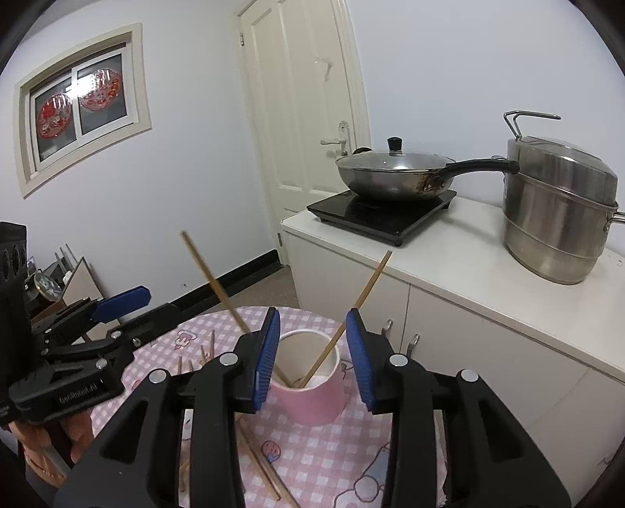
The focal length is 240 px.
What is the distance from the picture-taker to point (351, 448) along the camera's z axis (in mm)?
212

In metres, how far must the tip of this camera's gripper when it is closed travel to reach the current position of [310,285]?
0.548

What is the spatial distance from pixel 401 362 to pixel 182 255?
1685 millimetres

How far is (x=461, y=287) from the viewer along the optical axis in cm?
32.6

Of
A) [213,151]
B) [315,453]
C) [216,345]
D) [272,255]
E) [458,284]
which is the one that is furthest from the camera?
[272,255]

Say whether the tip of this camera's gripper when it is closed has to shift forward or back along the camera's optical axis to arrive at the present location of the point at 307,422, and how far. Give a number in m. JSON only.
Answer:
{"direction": "forward", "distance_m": 0.110}

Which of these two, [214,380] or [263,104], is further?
[263,104]

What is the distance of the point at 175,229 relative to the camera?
1402 mm

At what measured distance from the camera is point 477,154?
56.6cm

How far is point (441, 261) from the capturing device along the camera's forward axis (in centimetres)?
39.5

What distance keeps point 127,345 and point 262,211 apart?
5.682ft

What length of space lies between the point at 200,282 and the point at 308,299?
122.2 cm

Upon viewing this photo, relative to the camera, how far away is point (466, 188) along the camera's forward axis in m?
0.652

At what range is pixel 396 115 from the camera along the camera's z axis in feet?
2.372

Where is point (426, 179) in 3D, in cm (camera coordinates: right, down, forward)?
(23.7, -15.5, 44.1)

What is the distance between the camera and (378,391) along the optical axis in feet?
0.213

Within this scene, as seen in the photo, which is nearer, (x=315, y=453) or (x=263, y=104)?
(x=315, y=453)

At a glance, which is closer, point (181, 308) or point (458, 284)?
point (458, 284)

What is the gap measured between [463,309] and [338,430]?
254 mm

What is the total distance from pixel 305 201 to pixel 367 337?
1334 mm

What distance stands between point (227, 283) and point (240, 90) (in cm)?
141.7

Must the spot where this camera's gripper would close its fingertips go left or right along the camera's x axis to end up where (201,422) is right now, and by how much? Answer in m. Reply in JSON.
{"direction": "left", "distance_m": 0.030}

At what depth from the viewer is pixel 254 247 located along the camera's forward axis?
1833 millimetres

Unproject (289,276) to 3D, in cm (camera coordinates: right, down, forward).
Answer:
(-16.8, 16.2, 180.2)

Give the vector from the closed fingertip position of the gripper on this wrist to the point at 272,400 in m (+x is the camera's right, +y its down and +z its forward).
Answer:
(-0.056, 0.164, 0.157)

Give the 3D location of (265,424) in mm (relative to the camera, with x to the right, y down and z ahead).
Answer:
(-61, 220, 254)

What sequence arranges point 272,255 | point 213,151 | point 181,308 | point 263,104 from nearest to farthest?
point 263,104 → point 213,151 → point 181,308 → point 272,255
